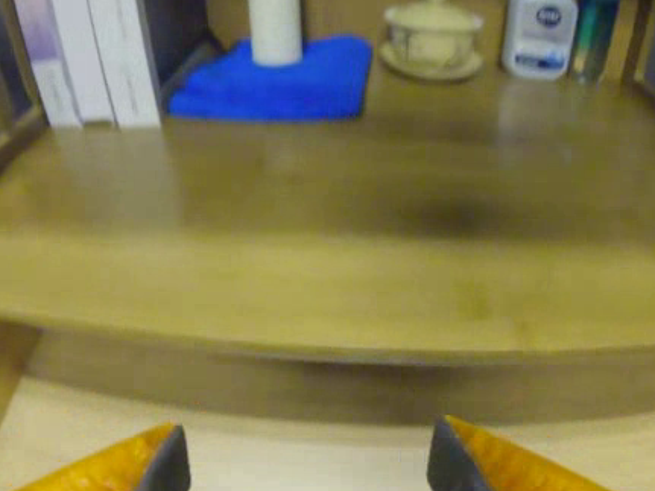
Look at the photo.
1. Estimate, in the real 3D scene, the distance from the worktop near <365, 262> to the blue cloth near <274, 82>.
19.9 cm.
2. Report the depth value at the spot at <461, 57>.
35.6 cm.
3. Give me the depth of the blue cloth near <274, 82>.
34.1 cm.
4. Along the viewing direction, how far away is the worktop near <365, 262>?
21.7 cm.
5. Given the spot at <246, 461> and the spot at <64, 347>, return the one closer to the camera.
The spot at <246, 461>.
